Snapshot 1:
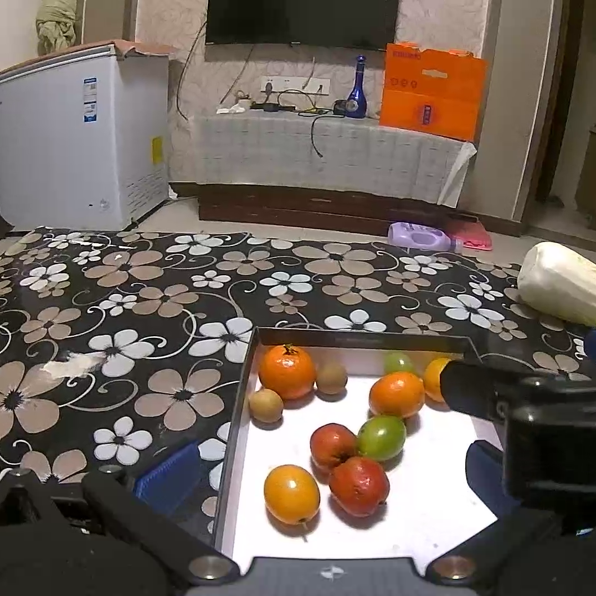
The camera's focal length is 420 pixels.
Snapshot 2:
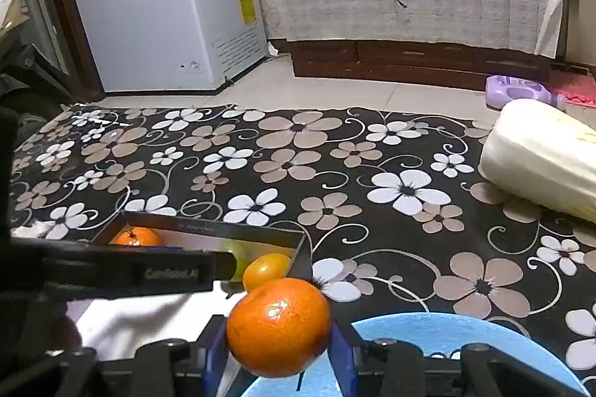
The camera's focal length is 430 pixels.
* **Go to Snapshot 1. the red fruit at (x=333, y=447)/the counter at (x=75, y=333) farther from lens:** the counter
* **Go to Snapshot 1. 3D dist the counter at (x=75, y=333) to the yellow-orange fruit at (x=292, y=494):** 28.7 centimeters
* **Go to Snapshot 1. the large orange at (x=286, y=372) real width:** 4.3 centimeters
